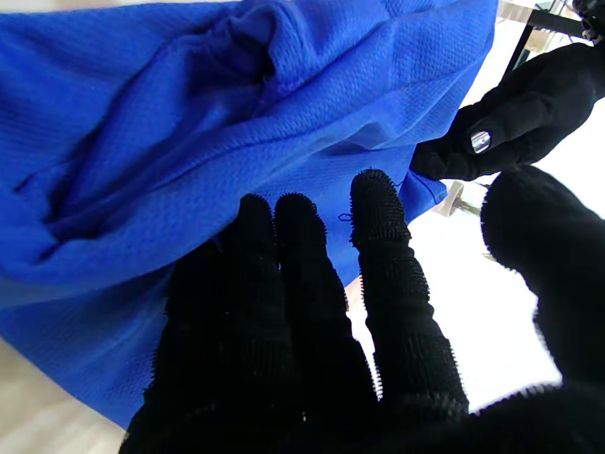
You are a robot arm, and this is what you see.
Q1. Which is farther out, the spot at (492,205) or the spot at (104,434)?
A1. the spot at (104,434)

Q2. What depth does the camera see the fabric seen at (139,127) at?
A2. approximately 106 mm

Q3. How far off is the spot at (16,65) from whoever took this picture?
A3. approximately 82 mm

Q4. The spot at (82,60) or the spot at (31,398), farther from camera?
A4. the spot at (31,398)

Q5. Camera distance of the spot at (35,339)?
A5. approximately 111 mm

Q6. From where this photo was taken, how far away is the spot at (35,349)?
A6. approximately 113 mm

